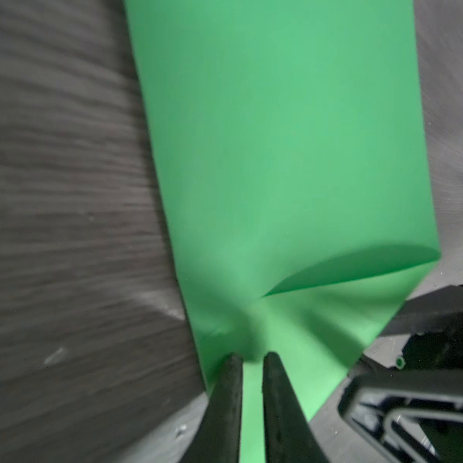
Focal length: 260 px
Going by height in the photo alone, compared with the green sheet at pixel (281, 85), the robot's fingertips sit lower.
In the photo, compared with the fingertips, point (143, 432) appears lower.
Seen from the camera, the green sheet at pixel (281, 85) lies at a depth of 7 centimetres.
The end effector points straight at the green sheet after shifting 1 centimetre right and 9 centimetres up.
